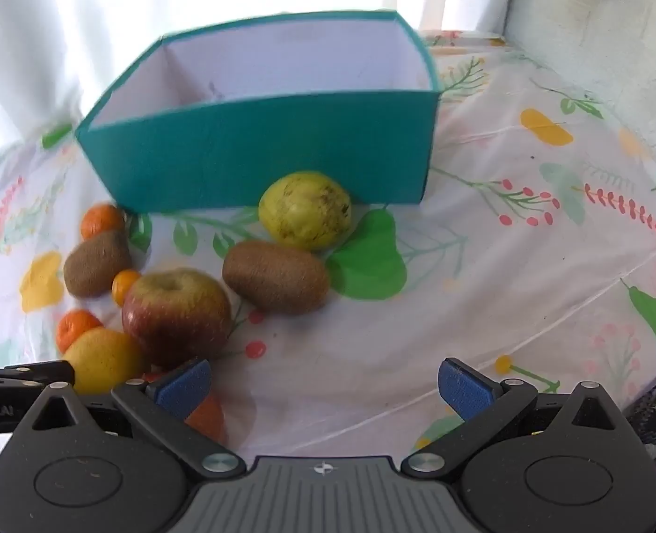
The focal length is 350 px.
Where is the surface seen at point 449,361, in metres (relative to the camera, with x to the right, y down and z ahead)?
(0.046, 0.036, 0.123)

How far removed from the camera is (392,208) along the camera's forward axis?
28.5 centimetres

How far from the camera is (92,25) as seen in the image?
301 millimetres

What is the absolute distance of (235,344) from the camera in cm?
22.6

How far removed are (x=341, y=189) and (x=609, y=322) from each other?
24.3cm

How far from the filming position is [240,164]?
0.25m

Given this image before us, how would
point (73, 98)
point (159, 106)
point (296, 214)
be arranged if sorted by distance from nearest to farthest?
1. point (296, 214)
2. point (159, 106)
3. point (73, 98)

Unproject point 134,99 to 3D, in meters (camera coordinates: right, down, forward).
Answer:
(-0.198, -0.175, 0.291)

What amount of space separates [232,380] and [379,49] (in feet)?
1.22

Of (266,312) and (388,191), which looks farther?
(388,191)

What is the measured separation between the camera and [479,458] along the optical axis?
54 mm

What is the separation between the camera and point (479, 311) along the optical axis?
230 mm

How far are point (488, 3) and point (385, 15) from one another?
0.33 meters

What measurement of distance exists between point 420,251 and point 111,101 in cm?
30.8

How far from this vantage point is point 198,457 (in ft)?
0.18

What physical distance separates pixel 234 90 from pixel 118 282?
293 mm

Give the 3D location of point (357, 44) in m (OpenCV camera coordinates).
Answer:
(0.035, -0.256, 0.343)

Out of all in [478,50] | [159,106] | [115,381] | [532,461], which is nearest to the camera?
[532,461]

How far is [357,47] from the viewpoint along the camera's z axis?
13.62 inches

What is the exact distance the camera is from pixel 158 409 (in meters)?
0.07

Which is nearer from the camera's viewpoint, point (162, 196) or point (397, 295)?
point (397, 295)

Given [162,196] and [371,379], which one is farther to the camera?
[162,196]

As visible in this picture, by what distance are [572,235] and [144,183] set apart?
0.38 meters
